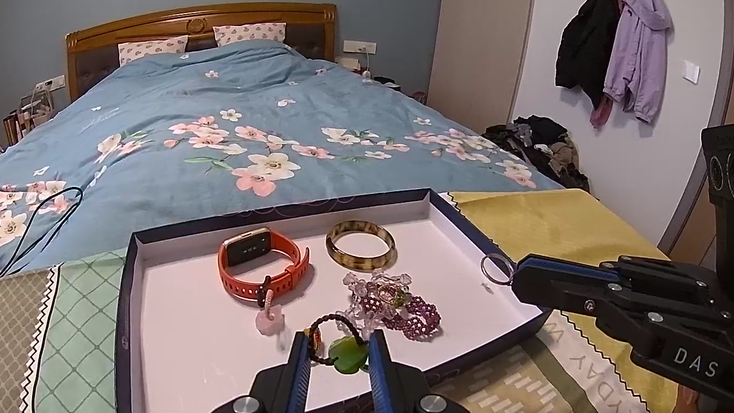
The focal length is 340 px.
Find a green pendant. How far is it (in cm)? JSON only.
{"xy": [350, 356], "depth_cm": 12.5}
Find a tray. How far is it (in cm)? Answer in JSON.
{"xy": [190, 346], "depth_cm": 20.6}
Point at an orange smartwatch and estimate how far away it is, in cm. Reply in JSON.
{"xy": [244, 247], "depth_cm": 26.6}
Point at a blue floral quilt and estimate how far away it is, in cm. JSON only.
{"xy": [238, 127], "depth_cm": 74.2}
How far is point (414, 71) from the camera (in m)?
2.344
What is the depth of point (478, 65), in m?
1.885
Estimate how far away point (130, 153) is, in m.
0.547
